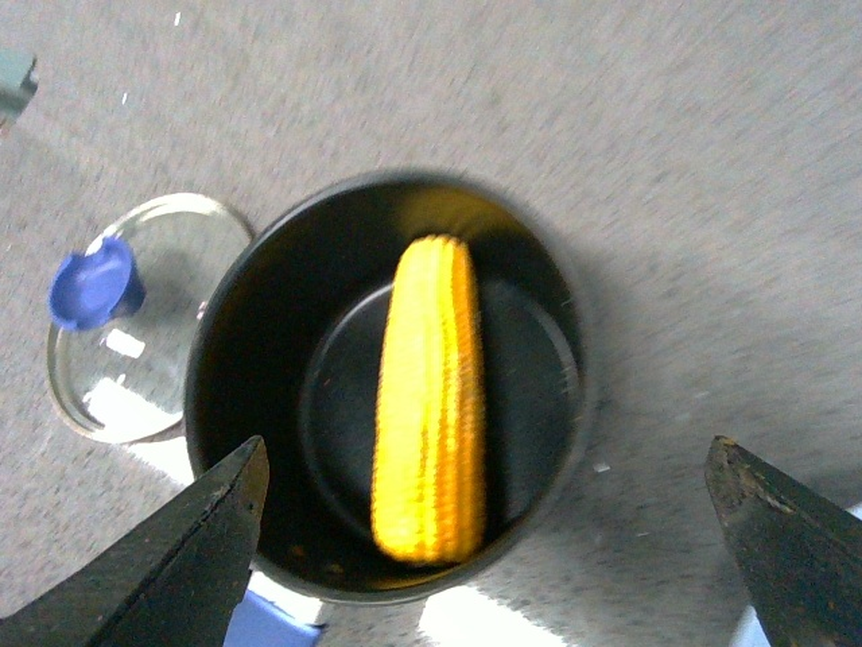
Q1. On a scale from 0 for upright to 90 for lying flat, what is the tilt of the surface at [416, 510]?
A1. 77 degrees

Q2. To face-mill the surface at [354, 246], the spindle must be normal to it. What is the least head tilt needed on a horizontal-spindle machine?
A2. 3 degrees

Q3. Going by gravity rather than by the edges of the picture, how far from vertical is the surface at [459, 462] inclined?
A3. 35 degrees

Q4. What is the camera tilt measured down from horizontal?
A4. 64 degrees

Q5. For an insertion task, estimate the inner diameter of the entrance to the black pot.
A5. 6.2 in

